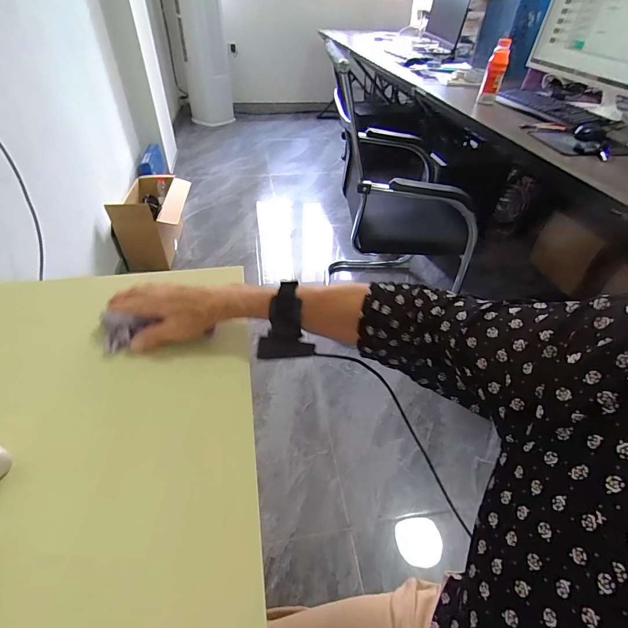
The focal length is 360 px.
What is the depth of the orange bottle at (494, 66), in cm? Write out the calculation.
Endpoints: (506, 37), (485, 104)
Real size ≈ 25.4 cm
Size in the image = sqrt((506 - 485)^2 + (104 - 37)^2) = 70 px
Distance from the camera = focal length * real size / size in the image = 360 * 25.4 / 70 = 130.6 cm
